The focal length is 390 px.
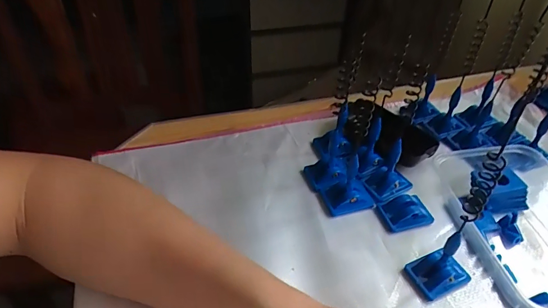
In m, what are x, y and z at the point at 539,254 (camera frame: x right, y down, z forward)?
(0.241, 0.092, 0.339)

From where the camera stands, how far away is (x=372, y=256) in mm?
331

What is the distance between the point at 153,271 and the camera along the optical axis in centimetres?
27.2

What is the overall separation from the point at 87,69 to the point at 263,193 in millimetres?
860

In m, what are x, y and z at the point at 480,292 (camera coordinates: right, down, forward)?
(0.168, 0.113, 0.307)

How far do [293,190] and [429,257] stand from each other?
13.9 cm

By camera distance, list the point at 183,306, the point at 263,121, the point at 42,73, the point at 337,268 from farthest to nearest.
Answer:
the point at 42,73
the point at 263,121
the point at 337,268
the point at 183,306

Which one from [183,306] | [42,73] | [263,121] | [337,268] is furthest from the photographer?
[42,73]

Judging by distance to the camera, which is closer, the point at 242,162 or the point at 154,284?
the point at 154,284

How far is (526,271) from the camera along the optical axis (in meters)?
0.322

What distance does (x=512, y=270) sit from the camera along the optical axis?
323 mm

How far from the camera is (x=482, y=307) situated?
29.7 centimetres

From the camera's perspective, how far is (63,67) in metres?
1.018

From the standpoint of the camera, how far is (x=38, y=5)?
91.0 centimetres

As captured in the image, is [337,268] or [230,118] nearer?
[337,268]

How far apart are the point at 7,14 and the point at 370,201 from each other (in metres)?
0.966

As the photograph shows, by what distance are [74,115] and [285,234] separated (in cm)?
99.9

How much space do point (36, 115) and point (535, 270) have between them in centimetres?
127.1

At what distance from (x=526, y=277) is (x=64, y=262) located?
37.2 cm

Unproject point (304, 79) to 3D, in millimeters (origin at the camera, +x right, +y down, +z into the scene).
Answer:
(109, -263, 1357)

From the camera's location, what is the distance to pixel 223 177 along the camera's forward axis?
0.401 metres

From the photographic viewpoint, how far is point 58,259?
289mm

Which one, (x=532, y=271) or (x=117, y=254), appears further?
(x=532, y=271)
